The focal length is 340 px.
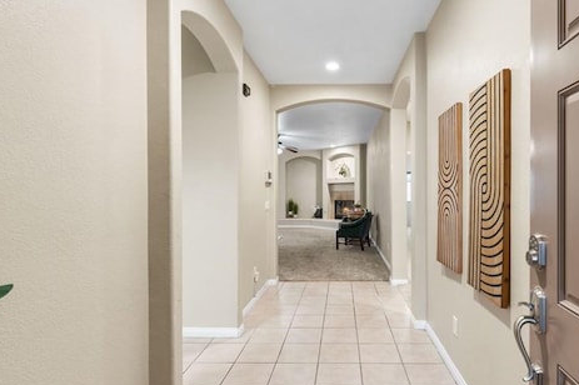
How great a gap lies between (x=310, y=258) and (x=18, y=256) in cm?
566

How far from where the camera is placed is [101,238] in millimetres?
1595

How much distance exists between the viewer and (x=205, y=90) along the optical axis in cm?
314

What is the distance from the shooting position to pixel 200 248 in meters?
3.12

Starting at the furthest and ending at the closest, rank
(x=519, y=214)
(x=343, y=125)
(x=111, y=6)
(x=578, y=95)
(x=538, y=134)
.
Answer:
(x=343, y=125), (x=111, y=6), (x=519, y=214), (x=538, y=134), (x=578, y=95)

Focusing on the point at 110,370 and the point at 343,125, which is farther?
the point at 343,125

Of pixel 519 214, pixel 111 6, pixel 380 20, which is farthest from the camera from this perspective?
pixel 380 20

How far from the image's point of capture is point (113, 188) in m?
1.67

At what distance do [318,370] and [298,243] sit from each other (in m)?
6.21

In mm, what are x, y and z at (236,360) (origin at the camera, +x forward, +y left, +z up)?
(2713, 380, -1292)

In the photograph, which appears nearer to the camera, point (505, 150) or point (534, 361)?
point (534, 361)

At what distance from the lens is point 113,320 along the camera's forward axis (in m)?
1.67

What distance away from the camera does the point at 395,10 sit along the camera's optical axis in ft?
8.66

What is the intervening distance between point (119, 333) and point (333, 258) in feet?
16.8

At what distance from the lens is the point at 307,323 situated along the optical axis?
3382 millimetres

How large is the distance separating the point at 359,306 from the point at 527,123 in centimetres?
296

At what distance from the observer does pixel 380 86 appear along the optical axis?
4.54 m

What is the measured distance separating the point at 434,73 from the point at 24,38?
8.45 ft

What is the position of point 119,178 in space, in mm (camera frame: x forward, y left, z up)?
(1712, 779, 70)

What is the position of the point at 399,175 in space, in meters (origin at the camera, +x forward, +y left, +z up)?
(4.54, -1.55, 0.24)

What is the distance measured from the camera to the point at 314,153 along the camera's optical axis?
13.5 metres

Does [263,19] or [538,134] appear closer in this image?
[538,134]

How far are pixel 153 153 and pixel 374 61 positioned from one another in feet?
9.08
